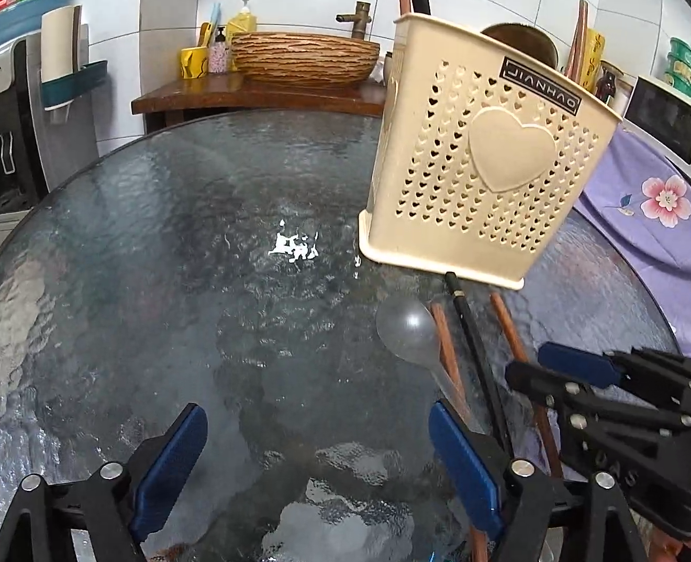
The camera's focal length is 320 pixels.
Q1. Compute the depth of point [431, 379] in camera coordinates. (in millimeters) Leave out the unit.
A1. 153

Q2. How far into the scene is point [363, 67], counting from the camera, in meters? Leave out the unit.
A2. 0.663

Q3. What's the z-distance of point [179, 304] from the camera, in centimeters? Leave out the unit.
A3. 15.9

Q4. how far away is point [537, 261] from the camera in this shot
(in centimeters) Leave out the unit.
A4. 26.8

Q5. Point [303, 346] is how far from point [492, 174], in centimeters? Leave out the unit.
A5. 14.0

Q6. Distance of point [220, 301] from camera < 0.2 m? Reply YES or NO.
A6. YES.

